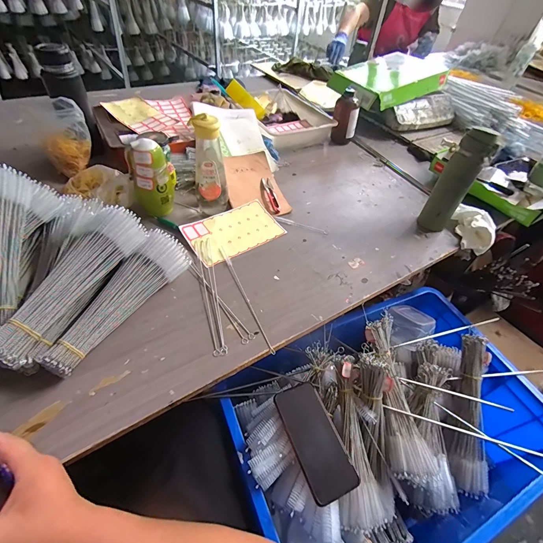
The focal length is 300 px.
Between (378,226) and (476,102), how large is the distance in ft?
2.475

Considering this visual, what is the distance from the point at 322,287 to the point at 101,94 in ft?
3.713

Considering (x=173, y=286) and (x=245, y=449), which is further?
(x=173, y=286)

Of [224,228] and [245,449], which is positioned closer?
[245,449]

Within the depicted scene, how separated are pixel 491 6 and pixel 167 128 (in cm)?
213.7

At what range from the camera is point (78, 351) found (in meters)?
0.416

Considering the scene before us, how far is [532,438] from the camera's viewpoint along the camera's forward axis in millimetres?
626

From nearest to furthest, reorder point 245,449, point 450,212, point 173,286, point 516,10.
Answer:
point 245,449, point 173,286, point 450,212, point 516,10

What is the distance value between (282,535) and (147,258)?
481mm

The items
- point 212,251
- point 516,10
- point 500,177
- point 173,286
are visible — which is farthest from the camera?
point 516,10

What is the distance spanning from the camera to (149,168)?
58.0 cm

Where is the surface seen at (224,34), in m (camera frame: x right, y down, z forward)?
(-0.346, -1.740, 2.230)

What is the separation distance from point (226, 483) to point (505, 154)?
3.445ft

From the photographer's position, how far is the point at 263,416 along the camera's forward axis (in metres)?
0.523

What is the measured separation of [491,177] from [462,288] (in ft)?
1.420

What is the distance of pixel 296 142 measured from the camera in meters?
0.906

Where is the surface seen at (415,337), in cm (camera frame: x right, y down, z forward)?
(32.2, 14.7, 67.9)

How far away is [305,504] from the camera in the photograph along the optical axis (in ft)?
1.466

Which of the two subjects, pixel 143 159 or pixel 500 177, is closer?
pixel 143 159

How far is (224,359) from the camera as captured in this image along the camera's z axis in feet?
1.506

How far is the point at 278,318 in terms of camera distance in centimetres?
51.8

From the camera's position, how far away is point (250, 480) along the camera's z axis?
46.2cm

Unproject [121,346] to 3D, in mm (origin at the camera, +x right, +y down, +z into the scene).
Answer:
(-229, 114, 463)
